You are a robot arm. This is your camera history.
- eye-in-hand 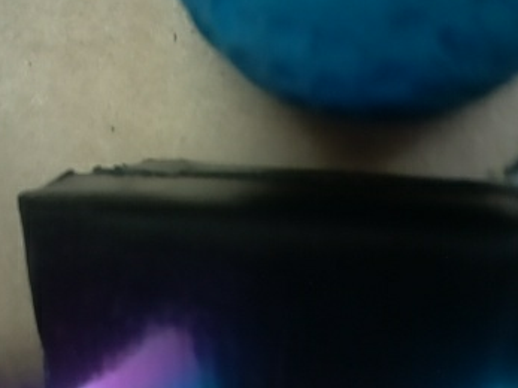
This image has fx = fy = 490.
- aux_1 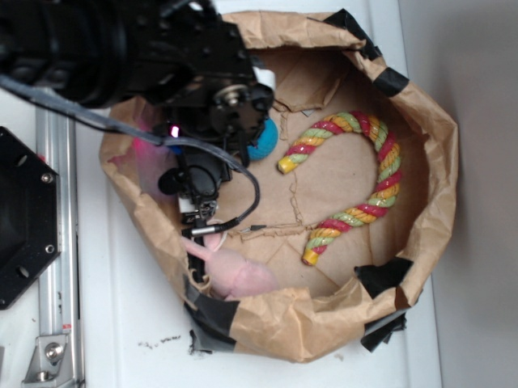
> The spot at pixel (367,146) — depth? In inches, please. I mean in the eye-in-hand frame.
approximately 2.3 inches
